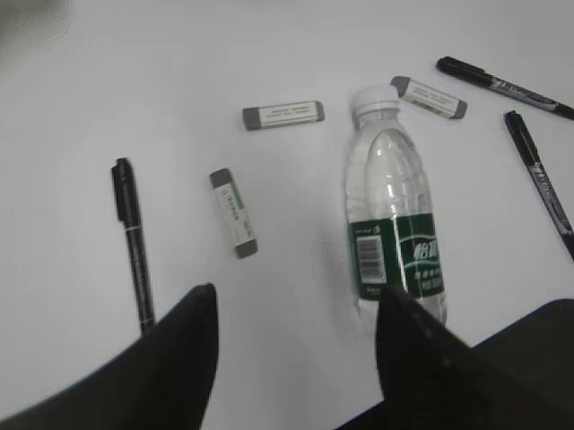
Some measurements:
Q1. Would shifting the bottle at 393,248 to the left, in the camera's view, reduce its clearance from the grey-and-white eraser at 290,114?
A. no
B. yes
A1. B

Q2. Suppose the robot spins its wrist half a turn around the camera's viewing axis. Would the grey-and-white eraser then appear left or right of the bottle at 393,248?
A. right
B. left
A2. A

